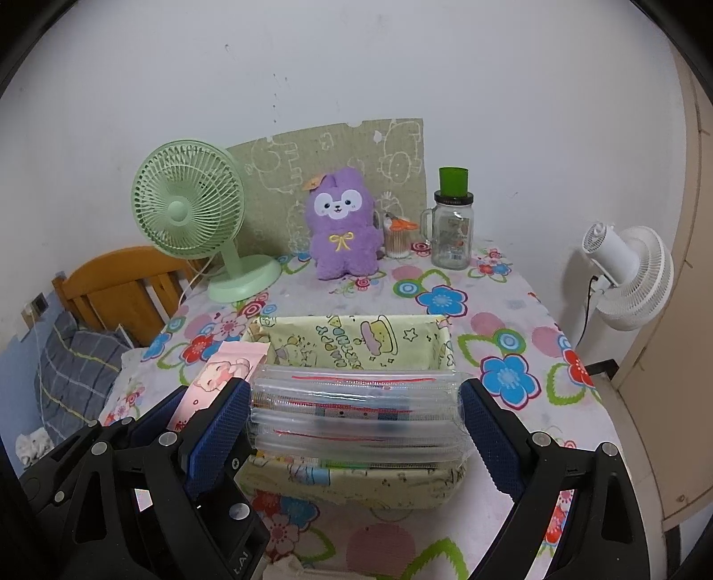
(1) Which is more close to camera, the purple plush toy or the flowered tabletop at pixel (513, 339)?
Solution: flowered tabletop
(2) Which is more close to camera, the fabric box or the green fan?
Solution: fabric box
(3) For the purple plush toy, is its width over 30 centimetres? Answer yes or no.
Solution: No
